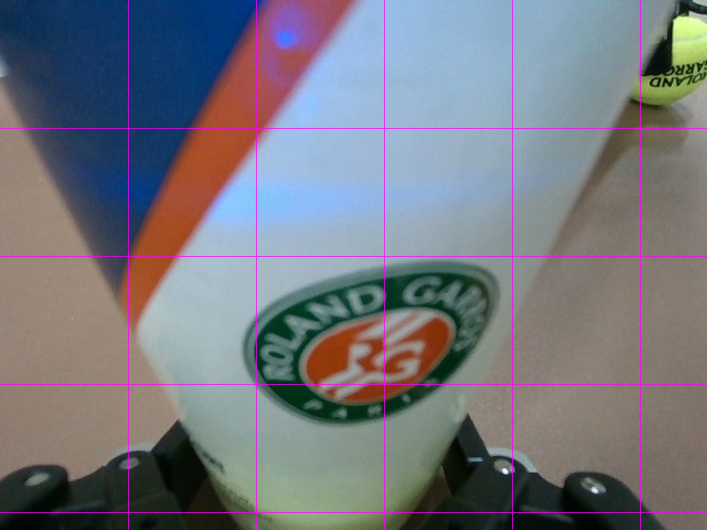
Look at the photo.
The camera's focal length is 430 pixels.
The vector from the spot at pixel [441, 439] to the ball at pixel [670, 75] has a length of 39.1cm.
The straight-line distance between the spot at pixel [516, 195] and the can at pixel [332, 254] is 3.6cm.
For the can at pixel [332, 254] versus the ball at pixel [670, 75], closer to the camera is the can.
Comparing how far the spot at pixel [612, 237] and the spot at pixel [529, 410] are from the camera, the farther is the spot at pixel [612, 237].
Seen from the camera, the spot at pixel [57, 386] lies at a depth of 16.8cm.
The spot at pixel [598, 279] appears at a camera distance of 22.3cm.
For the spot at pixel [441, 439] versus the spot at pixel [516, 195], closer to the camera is the spot at pixel [516, 195].
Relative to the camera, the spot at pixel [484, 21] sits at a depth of 5.0cm.
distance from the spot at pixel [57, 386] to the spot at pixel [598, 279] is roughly 25.5cm
